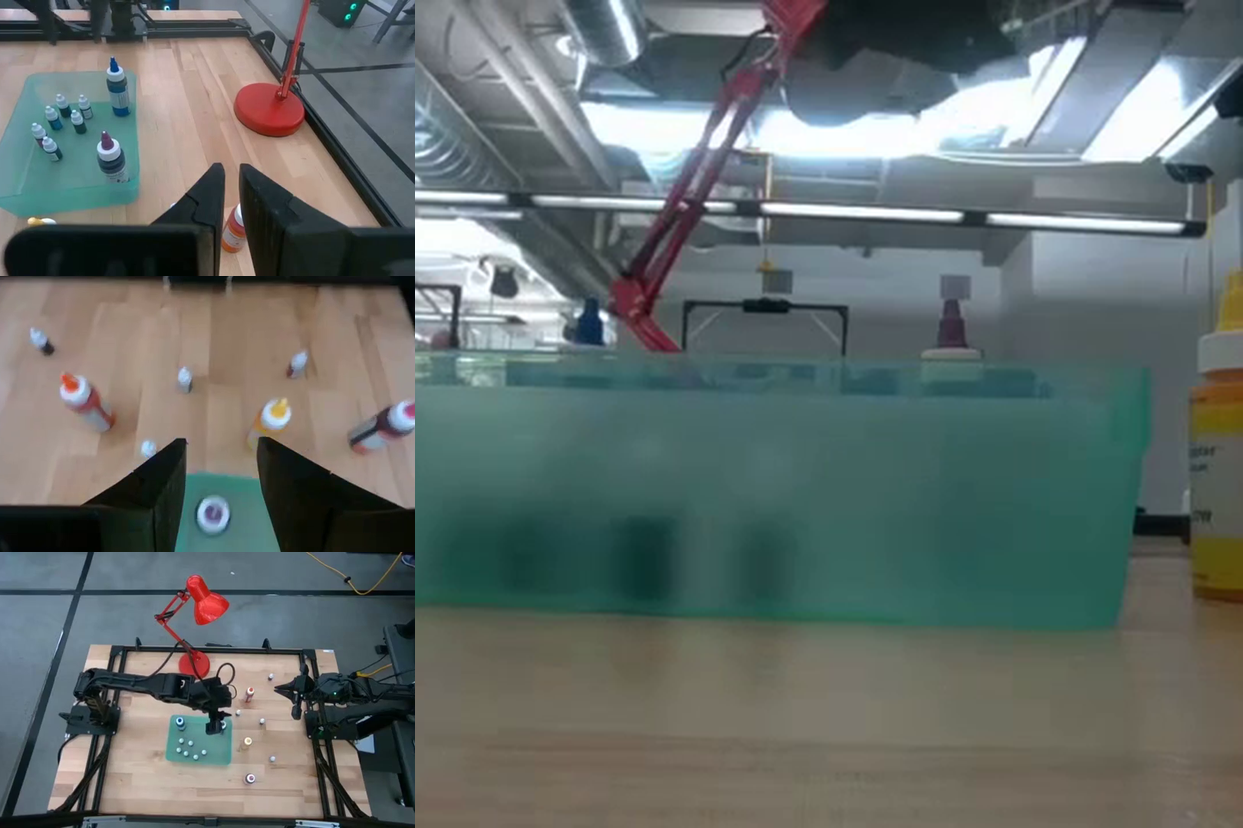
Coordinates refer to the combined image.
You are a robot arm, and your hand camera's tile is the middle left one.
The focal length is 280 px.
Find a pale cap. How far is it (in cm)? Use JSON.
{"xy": [212, 514], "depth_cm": 30.5}
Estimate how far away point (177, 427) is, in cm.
38.0
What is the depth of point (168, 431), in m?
0.376
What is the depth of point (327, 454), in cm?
36.4
